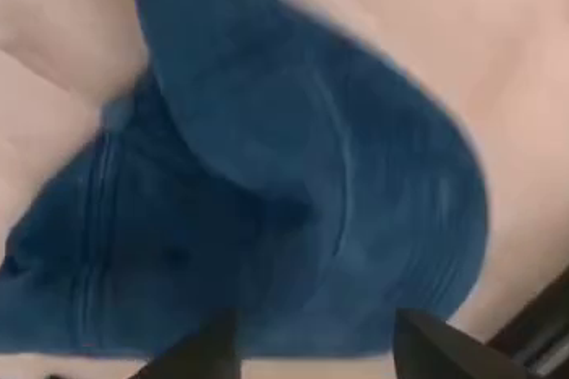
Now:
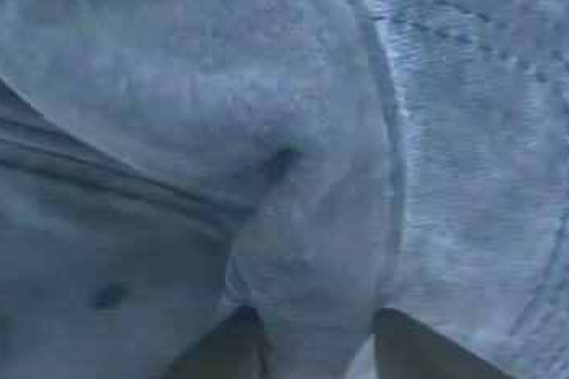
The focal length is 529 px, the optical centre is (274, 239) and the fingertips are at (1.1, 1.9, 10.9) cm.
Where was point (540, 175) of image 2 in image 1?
[404, 229]
